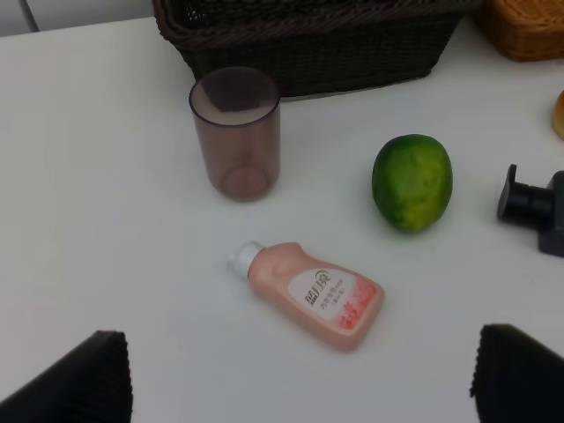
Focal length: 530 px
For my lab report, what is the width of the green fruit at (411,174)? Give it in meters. 0.062 m
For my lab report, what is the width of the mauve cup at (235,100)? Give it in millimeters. 63 mm
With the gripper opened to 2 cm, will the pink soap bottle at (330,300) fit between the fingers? nope
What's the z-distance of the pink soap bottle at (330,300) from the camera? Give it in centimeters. 37.3 cm
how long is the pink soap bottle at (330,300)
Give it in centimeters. 11.2 cm
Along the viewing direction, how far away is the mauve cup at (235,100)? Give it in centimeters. 43.4 cm
